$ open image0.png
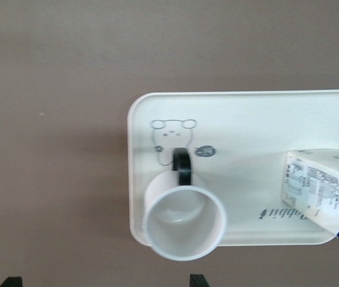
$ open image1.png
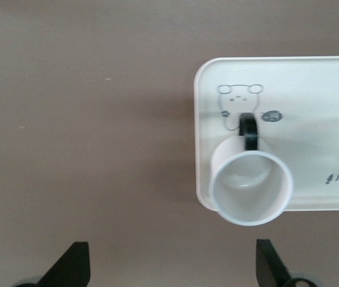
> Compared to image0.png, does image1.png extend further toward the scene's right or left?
left
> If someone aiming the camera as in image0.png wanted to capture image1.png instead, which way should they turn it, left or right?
left
